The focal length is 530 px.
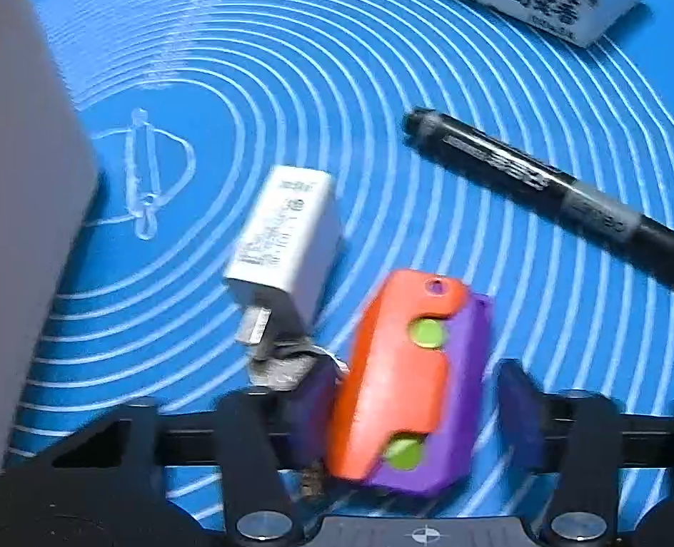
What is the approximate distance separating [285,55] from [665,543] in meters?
0.278

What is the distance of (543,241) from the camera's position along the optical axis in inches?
7.52

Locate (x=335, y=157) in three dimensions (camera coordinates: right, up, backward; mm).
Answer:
(-1, 49, -226)

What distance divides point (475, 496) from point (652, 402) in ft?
0.223

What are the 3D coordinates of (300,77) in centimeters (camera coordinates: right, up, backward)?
(-2.1, 9.9, -26.0)

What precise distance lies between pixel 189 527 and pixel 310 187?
13.0cm

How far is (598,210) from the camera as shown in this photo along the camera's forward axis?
0.589ft

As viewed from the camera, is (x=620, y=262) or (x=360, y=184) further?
(x=360, y=184)

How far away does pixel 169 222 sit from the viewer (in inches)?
8.69

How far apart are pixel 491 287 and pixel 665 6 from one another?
250 millimetres

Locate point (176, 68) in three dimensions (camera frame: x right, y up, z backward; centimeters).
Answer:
(-9.5, 11.4, -28.0)

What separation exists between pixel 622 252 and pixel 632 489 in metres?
0.093

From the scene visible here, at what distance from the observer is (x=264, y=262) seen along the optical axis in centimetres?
16.1

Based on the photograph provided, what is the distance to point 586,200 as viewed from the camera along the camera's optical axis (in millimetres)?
182

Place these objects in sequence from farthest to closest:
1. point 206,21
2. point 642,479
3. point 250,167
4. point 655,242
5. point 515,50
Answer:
1. point 206,21
2. point 515,50
3. point 250,167
4. point 655,242
5. point 642,479

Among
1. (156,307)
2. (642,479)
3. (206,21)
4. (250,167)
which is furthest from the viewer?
(206,21)

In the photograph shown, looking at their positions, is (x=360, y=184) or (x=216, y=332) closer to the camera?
(x=216, y=332)

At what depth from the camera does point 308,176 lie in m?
0.177

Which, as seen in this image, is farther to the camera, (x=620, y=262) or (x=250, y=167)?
(x=250, y=167)

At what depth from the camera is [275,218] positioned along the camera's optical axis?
6.69 inches

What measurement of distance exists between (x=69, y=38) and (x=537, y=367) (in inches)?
14.61

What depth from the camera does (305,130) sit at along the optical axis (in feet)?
0.780

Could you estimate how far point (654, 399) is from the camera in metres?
0.153
